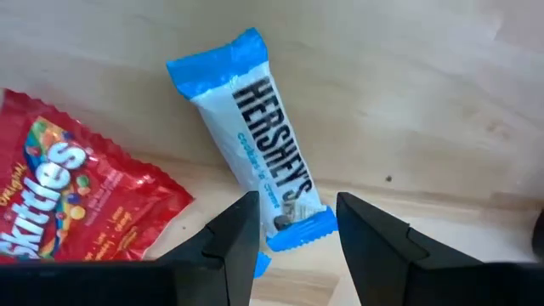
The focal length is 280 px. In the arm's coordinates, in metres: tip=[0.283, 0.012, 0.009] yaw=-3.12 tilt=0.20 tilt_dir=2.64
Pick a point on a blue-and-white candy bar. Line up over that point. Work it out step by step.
Blue-and-white candy bar: at (254, 145)
Going straight down, the gripper lands at: (296, 195)
Offset right in the picture ~ -0.016 m
Offset up in the picture ~ 0.024 m
Picture right, in the arm's axes = (cos(yaw), sin(yaw)) = (cos(-3.12), sin(-3.12)) = (-1.000, -0.022)
Picture up, in the arm's axes = (-sin(yaw), cos(yaw)) = (0.022, -1.000)
Move = offset right * picture right + offset up * picture up = -0.016 * (-1.000, -0.022) + 0.024 * (0.022, -1.000) = (0.017, -0.024) m
Goal = tip + move = (0.283, 0.012) + (0.017, -0.024) = (0.300, -0.012) m
Distance to move = sqrt(0.017**2 + (-0.024)**2) = 0.029 m
Already lined up (within 0.02 m)? 0.029 >= 0.02, so no
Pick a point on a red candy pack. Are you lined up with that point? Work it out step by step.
Red candy pack: at (69, 195)
Going straight down, the gripper lands at: (296, 195)
Offset right in the picture ~ -0.087 m
Offset up in the picture ~ 0.007 m
Picture right, in the arm's axes = (cos(yaw), sin(yaw)) = (cos(-3.12), sin(-3.12)) = (-1.000, -0.022)
Picture up, in the arm's axes = (-sin(yaw), cos(yaw)) = (0.022, -1.000)
Move = offset right * picture right + offset up * picture up = -0.087 * (-1.000, -0.022) + 0.007 * (0.022, -1.000) = (0.087, -0.005) m
Goal = tip + move = (0.283, 0.012) + (0.087, -0.005) = (0.370, 0.007) m
Distance to move = sqrt(0.087**2 + (-0.005)**2) = 0.087 m
Lined up (within 0.02 m)? 0.087 >= 0.02, so no
